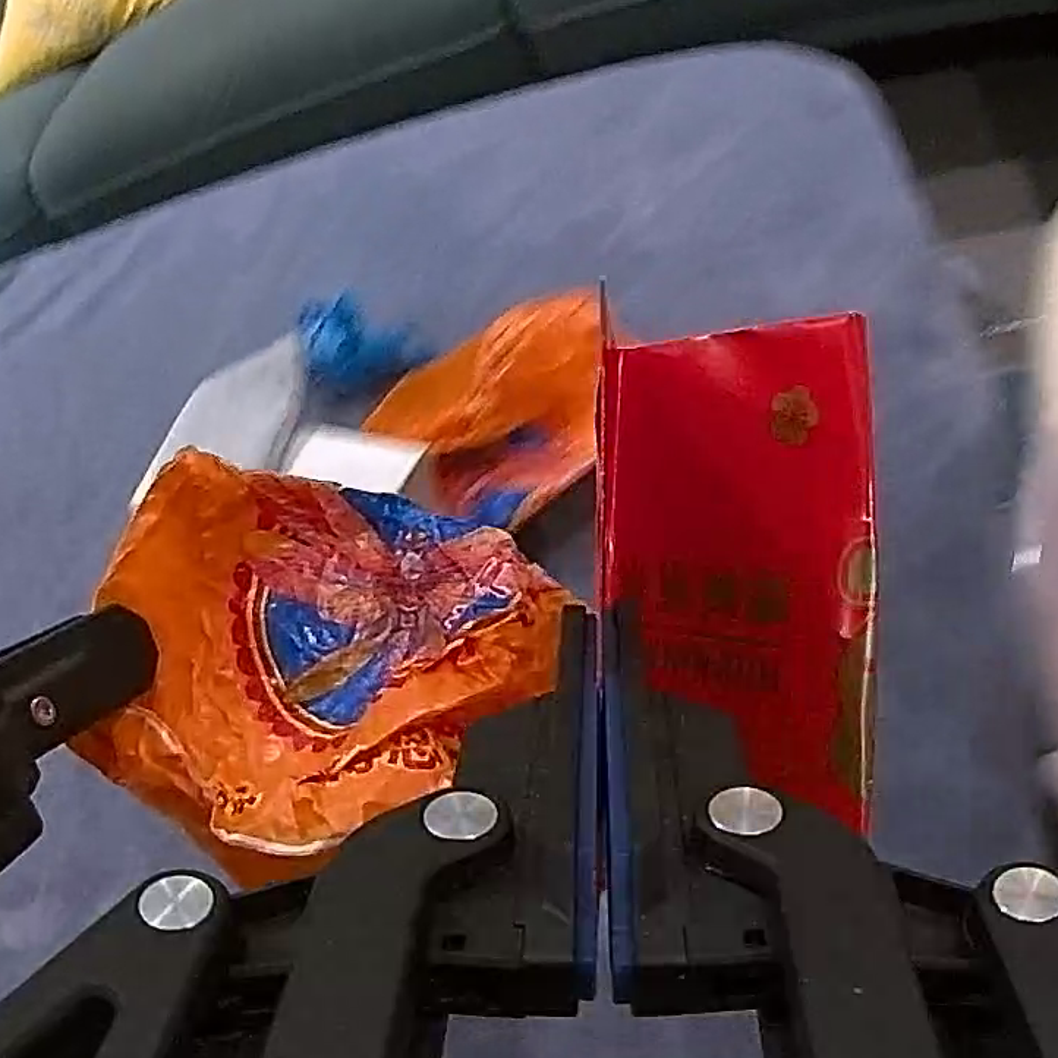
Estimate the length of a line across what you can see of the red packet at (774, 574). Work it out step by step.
Physical span ≈ 4.2 cm
Edge pixels: (601, 578), (873, 573)
Span in pixels = √((873 − 601)² + (578 − 573)²) = 272 px
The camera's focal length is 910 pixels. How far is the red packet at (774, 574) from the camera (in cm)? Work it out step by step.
Distance = focal length × physical span / span in pixels = 910 × 4.2 / 272 = 14.1 cm
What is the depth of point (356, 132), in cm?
97.1
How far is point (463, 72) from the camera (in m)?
0.927
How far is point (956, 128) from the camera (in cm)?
103.5
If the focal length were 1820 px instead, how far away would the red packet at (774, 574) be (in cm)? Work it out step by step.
Distance = focal length × physical span / span in pixels = 1820 × 4.2 / 272 = 28.1 cm
